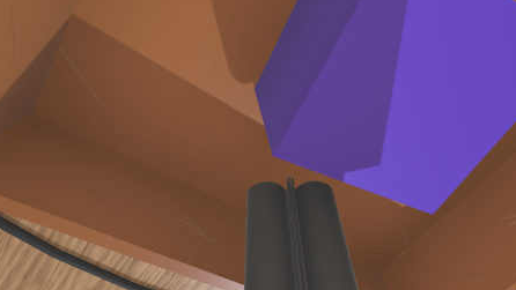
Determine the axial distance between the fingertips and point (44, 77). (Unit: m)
0.033 m
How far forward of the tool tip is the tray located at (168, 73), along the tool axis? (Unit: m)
0.038 m
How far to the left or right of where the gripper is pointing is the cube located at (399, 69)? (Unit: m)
right: 0.020 m
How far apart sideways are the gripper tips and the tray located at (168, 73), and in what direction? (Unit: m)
left: 0.047 m
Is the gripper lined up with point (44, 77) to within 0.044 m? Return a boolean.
false
